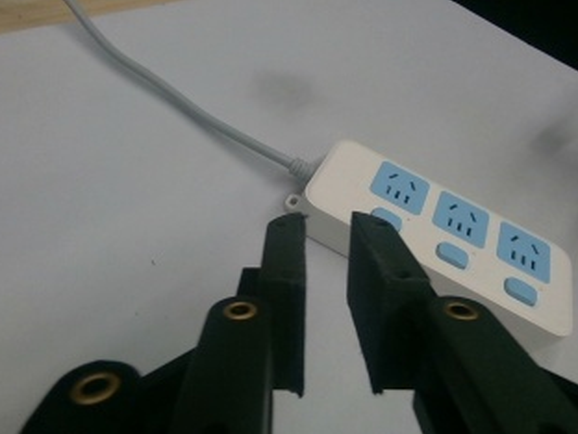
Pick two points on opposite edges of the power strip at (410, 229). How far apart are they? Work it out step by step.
Actual span ~ 16.4 cm
Endpoints: (312, 179), (570, 312)
Span in pixels = sqrt((570 - 312)**2 + (312 - 179)**2) = 290 px
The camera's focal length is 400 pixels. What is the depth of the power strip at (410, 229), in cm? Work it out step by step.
Distance from the camera = focal length * actual span / span in pixels = 400 * 16.4 / 290 = 22.6 cm
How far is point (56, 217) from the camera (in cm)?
22.1
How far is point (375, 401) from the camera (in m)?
0.199
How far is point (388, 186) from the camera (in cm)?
25.3
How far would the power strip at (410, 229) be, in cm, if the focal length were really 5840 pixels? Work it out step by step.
Distance from the camera = focal length * actual span / span in pixels = 5840 * 16.4 / 290 = 330.3 cm
